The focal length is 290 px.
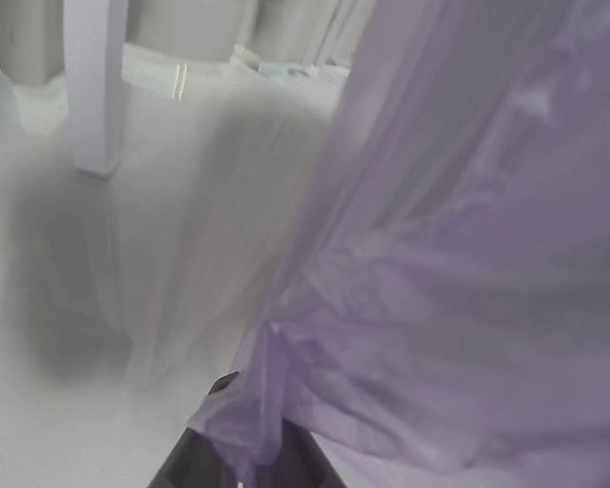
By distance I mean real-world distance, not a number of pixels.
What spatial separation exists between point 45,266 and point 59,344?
46 millimetres

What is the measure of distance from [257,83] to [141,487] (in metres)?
0.466

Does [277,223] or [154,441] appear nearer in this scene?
[154,441]

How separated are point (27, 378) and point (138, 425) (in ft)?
0.184

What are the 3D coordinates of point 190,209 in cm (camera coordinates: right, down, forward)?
(-7.8, -2.4, 18.8)

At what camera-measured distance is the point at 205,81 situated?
332mm

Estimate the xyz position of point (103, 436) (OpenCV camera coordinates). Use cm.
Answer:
(-8.1, 8.6, 9.1)

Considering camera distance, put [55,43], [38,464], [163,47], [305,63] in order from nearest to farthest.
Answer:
[38,464]
[55,43]
[163,47]
[305,63]

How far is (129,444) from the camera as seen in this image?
0.095 m

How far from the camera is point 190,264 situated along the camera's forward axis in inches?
6.41

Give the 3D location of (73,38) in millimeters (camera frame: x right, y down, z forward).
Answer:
(-106, -100, 90)

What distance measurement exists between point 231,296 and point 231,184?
0.324ft

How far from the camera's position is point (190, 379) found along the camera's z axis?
0.126m

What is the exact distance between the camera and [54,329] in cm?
10.3

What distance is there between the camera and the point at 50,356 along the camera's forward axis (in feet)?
0.315

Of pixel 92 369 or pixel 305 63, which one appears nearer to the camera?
pixel 92 369

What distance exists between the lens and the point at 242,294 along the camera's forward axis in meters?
0.168

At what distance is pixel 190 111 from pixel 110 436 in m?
0.292

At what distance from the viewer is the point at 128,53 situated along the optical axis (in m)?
0.254

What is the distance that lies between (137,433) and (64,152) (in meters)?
0.197

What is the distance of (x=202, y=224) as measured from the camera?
185 millimetres

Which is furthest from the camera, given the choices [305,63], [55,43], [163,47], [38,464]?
[305,63]

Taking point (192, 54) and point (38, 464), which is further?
point (192, 54)
